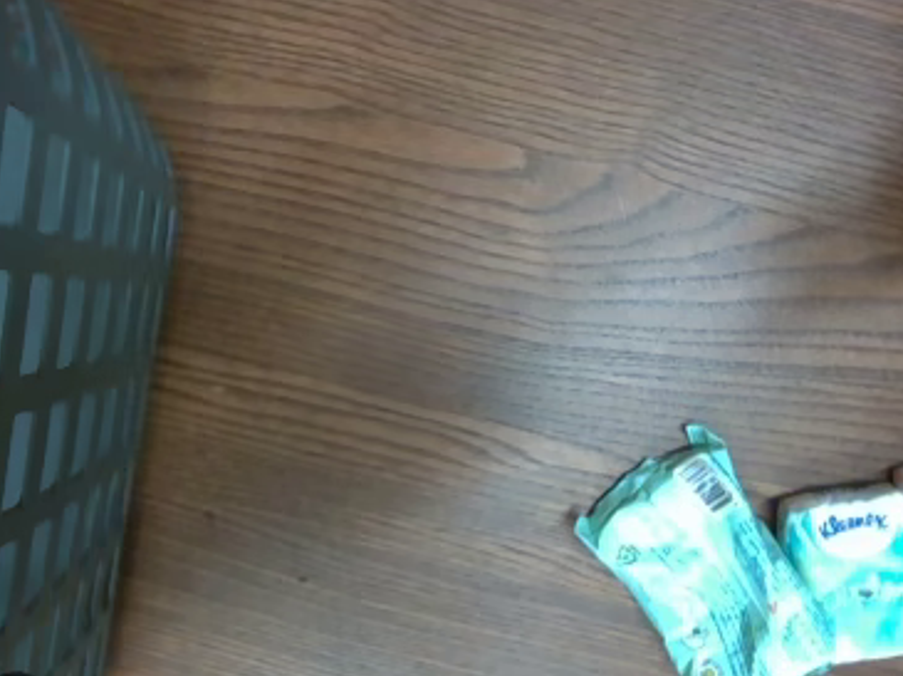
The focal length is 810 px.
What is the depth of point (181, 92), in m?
0.36
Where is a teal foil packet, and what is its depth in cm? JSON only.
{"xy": [674, 533], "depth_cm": 35.7}
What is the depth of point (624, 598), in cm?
38.6
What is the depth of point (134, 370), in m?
0.32
